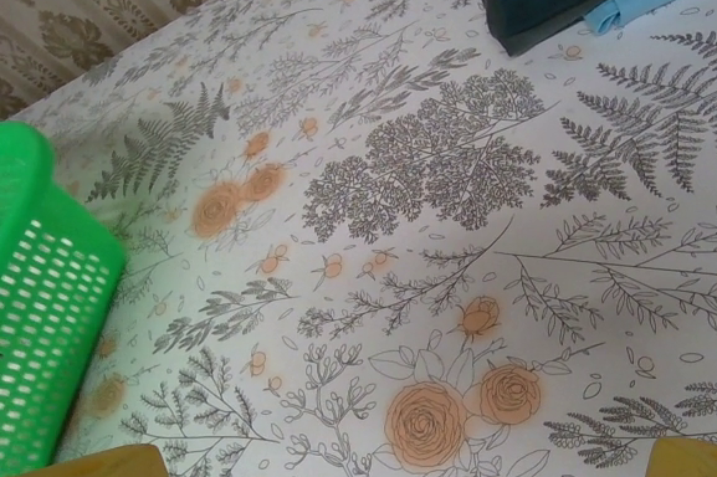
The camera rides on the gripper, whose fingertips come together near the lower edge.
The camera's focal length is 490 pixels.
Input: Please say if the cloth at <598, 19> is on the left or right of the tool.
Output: Right
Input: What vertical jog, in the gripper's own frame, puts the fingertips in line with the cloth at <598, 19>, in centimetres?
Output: Up: 8.9 centimetres
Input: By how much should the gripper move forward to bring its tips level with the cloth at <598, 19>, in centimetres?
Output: Roughly 22.4 centimetres
